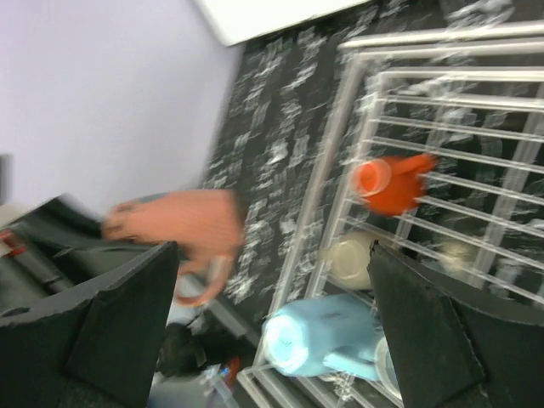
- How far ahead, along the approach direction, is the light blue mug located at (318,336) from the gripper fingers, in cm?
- 2.7 centimetres.
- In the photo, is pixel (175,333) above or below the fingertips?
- Below.
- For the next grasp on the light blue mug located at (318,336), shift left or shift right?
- Right.
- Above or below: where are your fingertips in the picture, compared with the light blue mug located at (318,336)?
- Above.
